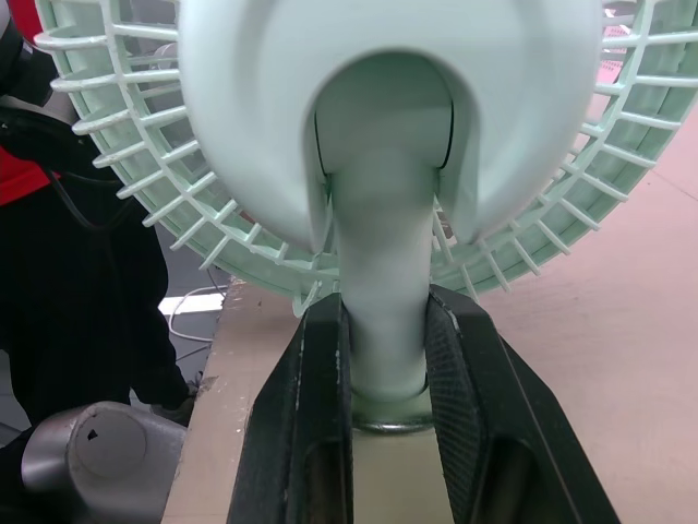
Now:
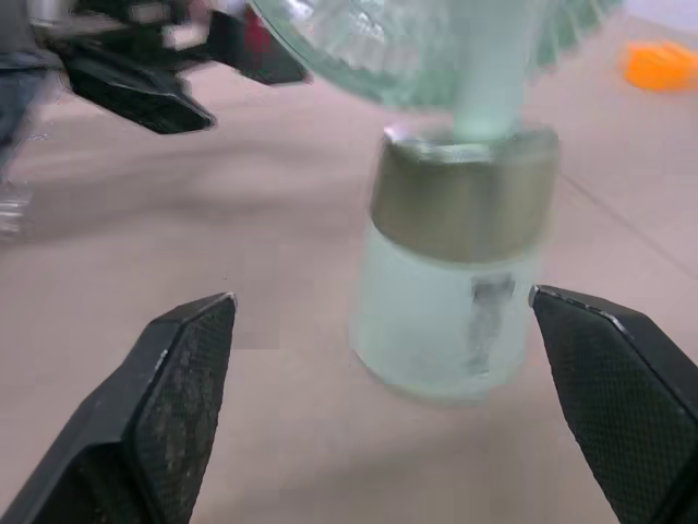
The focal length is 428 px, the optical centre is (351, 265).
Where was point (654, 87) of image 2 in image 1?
out of view
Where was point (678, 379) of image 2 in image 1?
on the gripper
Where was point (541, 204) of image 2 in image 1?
out of view
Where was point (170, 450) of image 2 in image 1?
on the gripper
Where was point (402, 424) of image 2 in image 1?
out of view
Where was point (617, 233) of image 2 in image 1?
out of view
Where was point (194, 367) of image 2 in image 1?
on the gripper
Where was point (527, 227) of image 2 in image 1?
out of view
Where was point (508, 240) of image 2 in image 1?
out of view
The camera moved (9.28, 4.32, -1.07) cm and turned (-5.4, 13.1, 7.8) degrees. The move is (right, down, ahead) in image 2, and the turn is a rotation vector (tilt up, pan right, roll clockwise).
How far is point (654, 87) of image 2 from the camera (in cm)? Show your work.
In image 1: out of view, so can't triangulate
Depth ≈ 41.5 cm
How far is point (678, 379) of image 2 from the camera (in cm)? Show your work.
In image 1: it moves with the camera, so can't triangulate
Depth ≈ 6.0 cm
